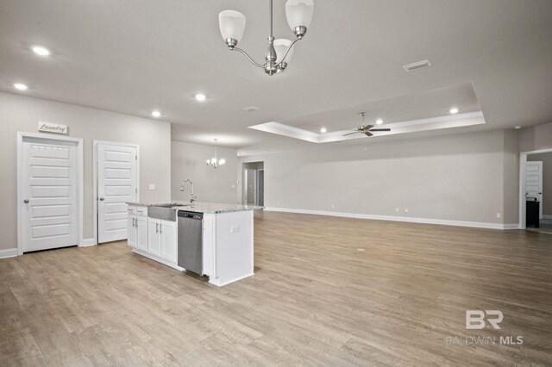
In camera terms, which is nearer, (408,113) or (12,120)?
(12,120)

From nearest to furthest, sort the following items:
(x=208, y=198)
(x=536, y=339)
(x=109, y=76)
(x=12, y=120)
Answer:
(x=536, y=339) → (x=109, y=76) → (x=12, y=120) → (x=208, y=198)

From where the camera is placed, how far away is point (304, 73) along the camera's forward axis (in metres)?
3.74

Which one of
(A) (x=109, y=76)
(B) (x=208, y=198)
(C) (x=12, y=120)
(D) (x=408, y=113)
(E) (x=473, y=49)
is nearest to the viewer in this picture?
(E) (x=473, y=49)

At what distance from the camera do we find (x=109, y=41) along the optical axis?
9.55 ft

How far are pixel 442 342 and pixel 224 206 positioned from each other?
2770 mm

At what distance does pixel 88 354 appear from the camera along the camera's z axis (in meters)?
1.93

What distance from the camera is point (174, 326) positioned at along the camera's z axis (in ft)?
7.61

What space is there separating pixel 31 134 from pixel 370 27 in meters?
5.56

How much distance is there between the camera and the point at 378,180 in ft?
31.3

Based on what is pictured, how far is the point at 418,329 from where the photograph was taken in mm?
2271

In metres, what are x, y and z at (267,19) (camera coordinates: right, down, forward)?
(-0.08, -1.52, 2.52)

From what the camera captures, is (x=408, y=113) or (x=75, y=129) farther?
(x=408, y=113)

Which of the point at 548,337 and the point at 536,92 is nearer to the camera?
the point at 548,337

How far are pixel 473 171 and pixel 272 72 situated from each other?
8.09 metres

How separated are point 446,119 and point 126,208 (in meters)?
8.02

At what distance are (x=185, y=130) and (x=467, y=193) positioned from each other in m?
8.29

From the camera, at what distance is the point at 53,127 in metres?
4.89

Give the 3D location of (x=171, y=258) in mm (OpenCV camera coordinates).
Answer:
(-1480, 1066, 3848)

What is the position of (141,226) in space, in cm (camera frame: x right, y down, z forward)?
(-220, 70, 444)

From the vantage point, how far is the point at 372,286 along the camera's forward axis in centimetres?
324

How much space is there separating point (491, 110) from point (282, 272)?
5239 millimetres

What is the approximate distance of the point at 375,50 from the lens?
308 centimetres
